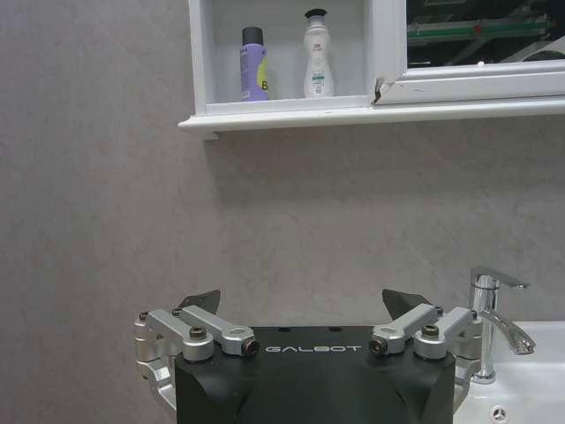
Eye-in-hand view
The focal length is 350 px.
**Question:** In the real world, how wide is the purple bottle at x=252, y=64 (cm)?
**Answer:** 3.5 cm

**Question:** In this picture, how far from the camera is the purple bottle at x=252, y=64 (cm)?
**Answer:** I'd say 55.4 cm.

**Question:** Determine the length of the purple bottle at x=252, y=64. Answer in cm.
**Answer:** It's about 12.0 cm long.

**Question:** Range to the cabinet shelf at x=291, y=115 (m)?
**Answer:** That's 0.516 m.

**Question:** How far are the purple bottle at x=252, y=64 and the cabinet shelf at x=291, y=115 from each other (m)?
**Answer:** About 0.117 m apart.

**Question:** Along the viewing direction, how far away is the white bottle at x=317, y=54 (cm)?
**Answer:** It's roughly 55.8 cm from the lens.

